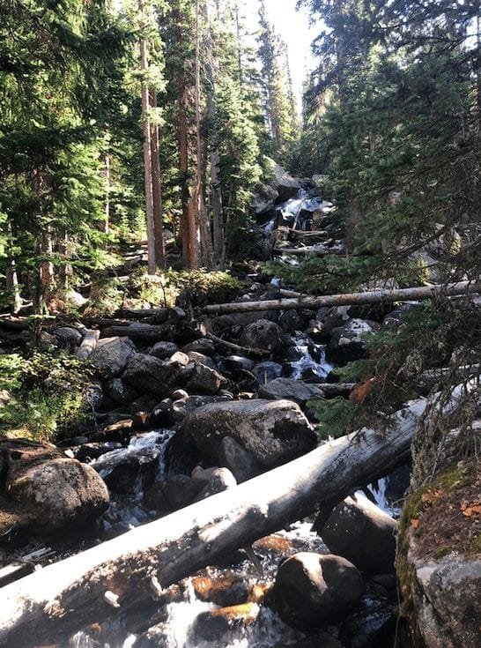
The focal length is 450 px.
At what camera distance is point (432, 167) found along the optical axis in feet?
16.3

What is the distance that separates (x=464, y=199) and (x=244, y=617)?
561cm

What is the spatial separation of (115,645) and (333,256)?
5176 mm

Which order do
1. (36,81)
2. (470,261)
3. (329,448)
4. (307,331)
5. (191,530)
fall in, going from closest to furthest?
1. (470,261)
2. (191,530)
3. (329,448)
4. (36,81)
5. (307,331)

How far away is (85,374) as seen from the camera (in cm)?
1172

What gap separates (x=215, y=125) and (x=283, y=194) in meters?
14.5

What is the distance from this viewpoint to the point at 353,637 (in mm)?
5277

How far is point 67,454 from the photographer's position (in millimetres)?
9250

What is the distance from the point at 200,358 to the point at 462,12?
1039 centimetres

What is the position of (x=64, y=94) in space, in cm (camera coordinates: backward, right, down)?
(-946, -366, -477)

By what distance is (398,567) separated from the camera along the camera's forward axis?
166 inches

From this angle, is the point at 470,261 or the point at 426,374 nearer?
the point at 470,261

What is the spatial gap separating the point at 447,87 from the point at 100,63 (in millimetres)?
6639

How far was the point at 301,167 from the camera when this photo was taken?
47875mm

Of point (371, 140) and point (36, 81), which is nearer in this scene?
point (36, 81)

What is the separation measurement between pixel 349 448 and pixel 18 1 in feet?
30.4

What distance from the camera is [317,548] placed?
7.04 metres

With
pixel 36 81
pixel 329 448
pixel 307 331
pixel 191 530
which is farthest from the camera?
pixel 307 331

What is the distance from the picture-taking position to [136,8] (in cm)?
1862

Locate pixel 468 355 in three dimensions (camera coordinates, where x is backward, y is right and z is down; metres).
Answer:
(-4.64, 2.33, 0.32)

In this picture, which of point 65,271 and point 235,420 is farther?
point 65,271

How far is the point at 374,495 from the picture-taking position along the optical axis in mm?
8320

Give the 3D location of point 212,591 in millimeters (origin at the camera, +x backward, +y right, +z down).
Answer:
(-6250, -382, 3675)
